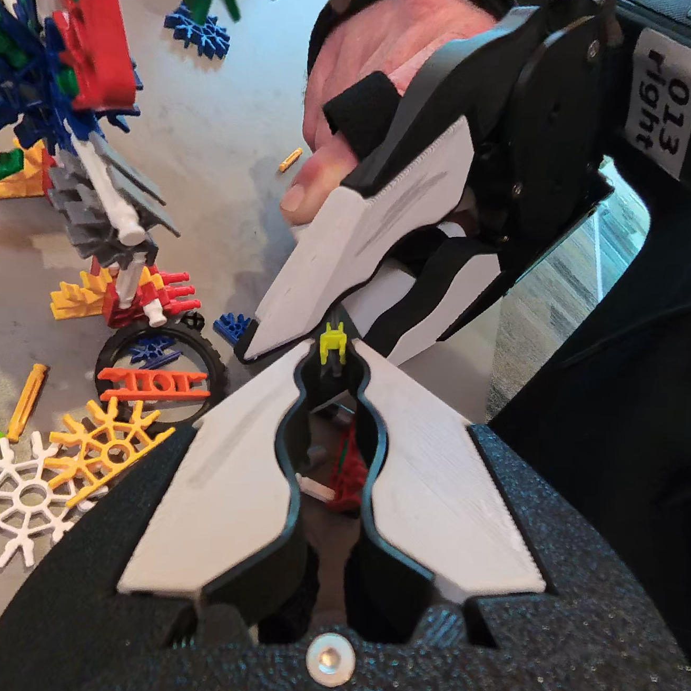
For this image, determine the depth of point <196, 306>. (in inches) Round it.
Approximately 7 in.
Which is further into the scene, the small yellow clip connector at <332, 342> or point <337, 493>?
Point <337, 493> is the more distant one.
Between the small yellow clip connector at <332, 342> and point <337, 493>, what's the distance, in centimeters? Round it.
That's roughly 7 cm.
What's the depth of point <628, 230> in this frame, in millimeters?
It's 3550 mm away.
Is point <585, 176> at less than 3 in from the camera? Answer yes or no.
No.
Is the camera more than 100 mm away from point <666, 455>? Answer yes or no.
Yes.
